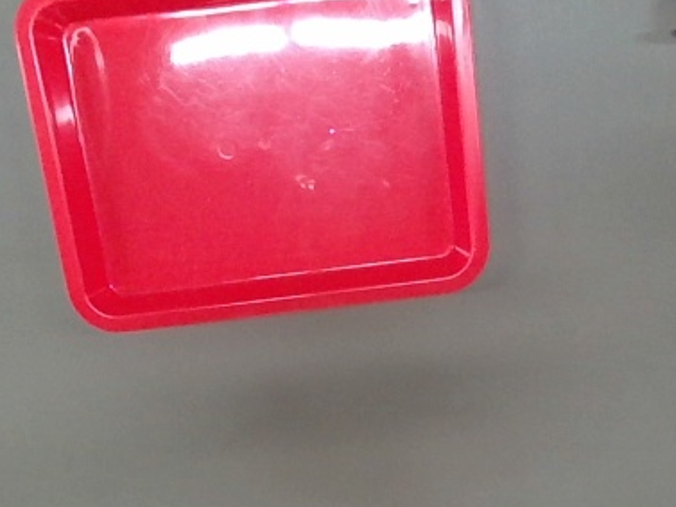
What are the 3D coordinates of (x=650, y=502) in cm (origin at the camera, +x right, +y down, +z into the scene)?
(28.2, 22.5, 60.7)

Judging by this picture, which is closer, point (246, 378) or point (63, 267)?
point (63, 267)

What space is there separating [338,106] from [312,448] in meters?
0.290

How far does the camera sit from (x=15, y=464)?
60.3cm

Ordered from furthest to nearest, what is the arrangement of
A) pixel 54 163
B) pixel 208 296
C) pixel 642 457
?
pixel 642 457 → pixel 208 296 → pixel 54 163

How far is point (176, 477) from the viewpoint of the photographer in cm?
60.4

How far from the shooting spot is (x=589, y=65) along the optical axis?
1.783 feet

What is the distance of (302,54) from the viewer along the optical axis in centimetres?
54.4

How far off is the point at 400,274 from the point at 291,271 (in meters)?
0.090

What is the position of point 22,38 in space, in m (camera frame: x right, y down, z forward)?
(-0.229, -0.156, 0.515)

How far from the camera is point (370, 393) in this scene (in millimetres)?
590

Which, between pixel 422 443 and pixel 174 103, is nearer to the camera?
pixel 174 103

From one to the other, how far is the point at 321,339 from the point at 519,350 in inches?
6.60

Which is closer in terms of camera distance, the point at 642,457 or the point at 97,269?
the point at 97,269

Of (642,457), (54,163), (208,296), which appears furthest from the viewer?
(642,457)

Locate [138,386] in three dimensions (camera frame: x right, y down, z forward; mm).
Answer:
(-168, 113, 590)

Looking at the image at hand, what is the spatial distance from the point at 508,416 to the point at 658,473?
15.0cm

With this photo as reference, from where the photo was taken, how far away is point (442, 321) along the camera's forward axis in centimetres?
58.0

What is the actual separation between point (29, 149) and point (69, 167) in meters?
0.044

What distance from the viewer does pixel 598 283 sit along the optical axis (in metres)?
0.573

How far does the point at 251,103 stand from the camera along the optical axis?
550 mm

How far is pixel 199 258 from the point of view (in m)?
0.571

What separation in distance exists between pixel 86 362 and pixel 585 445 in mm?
435
